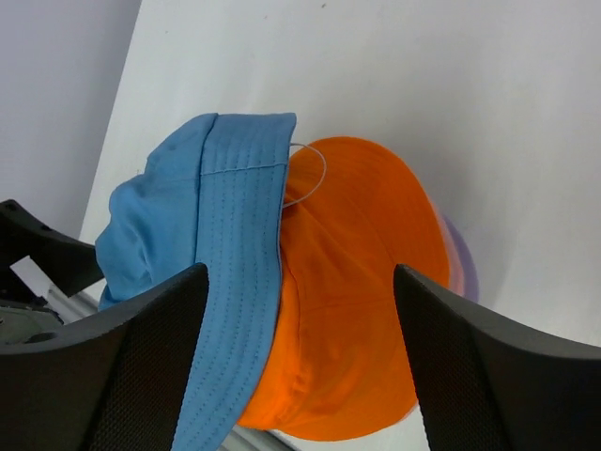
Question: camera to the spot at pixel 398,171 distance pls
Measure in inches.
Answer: Close to 10.7 inches.

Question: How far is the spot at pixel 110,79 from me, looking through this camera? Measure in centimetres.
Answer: 77.3 centimetres from the camera.

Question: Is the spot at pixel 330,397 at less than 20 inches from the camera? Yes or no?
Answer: yes

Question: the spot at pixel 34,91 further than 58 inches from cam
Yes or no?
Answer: no

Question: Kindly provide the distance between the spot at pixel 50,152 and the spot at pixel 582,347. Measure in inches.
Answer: roughly 33.9 inches

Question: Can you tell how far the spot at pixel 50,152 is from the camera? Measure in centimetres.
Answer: 71.4 centimetres.

